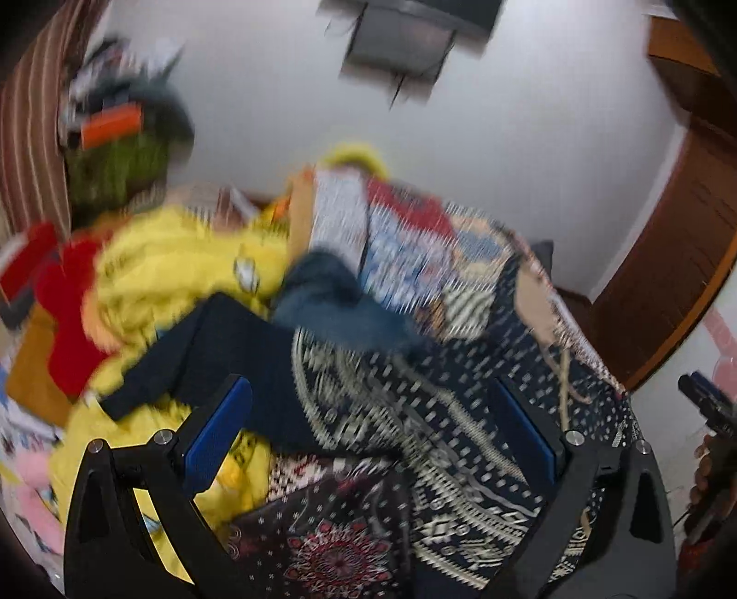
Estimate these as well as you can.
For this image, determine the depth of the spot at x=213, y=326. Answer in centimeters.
Its depth is about 24.2 centimeters.
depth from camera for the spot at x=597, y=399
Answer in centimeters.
Approximately 36.1 centimeters.
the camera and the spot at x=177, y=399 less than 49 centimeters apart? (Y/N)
Y
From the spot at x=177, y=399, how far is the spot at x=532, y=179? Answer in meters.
Best guess: 1.674 meters.
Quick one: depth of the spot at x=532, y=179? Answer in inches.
About 49.6 inches.
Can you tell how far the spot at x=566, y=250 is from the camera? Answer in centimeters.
Estimated at 157.9 centimeters.
